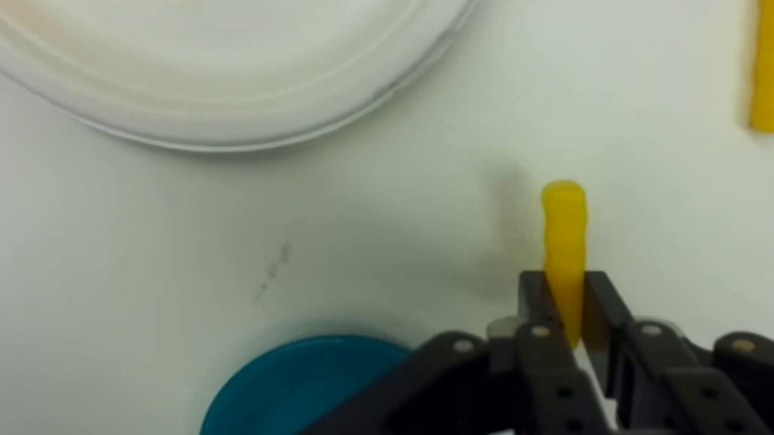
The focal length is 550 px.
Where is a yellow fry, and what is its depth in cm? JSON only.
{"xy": [566, 230], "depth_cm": 16.0}
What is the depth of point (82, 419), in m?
0.20
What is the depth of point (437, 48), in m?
0.15
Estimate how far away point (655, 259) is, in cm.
20.1
